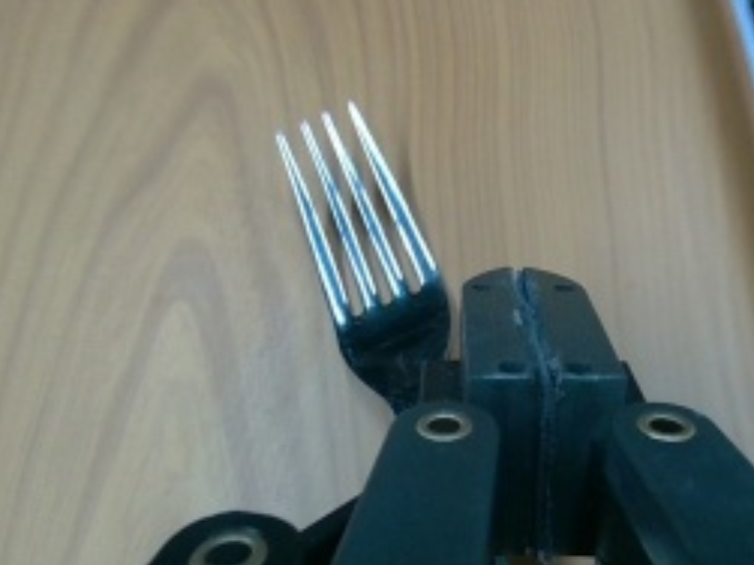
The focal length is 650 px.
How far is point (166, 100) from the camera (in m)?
0.170
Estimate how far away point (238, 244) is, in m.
0.150
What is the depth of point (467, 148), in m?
0.148
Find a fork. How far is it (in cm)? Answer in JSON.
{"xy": [392, 314], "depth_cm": 12.8}
